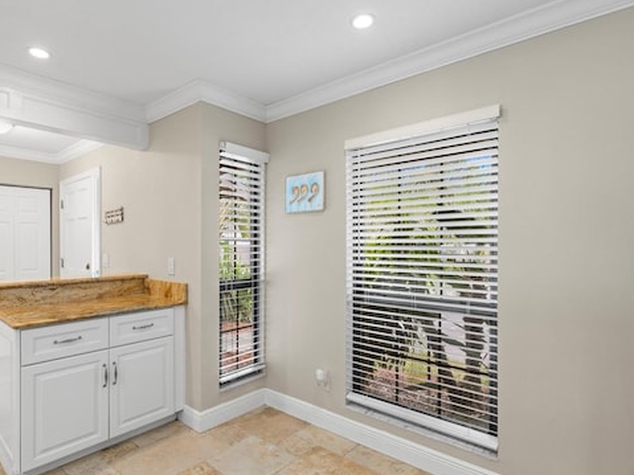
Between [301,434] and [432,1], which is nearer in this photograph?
[432,1]

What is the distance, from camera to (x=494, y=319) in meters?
2.15

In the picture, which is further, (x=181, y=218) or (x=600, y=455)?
(x=181, y=218)

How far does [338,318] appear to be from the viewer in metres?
2.77

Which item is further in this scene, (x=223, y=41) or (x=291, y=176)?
(x=291, y=176)

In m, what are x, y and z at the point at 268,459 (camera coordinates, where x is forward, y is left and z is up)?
(2.33, 0.31, -1.41)

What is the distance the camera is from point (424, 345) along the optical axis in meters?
2.40

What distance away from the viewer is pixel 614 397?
6.00ft

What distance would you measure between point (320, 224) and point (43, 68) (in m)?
2.12

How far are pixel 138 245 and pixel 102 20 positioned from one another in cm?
184

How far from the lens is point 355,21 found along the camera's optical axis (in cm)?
205

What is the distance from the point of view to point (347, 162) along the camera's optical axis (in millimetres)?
2741

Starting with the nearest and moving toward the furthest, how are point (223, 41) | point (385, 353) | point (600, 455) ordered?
point (600, 455) < point (223, 41) < point (385, 353)

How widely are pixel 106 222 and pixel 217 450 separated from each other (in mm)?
2480

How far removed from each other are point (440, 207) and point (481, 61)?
2.67 ft

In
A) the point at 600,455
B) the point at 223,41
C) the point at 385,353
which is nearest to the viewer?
the point at 600,455

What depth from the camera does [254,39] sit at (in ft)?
7.10

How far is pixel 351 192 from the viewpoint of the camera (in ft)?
8.94

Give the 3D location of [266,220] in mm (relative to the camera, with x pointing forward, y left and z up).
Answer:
(3202, 436, 141)

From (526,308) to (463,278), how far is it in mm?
333

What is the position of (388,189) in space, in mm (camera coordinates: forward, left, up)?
(2559, -454, 306)

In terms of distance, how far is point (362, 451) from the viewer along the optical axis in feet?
8.16

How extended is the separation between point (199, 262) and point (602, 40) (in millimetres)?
2541
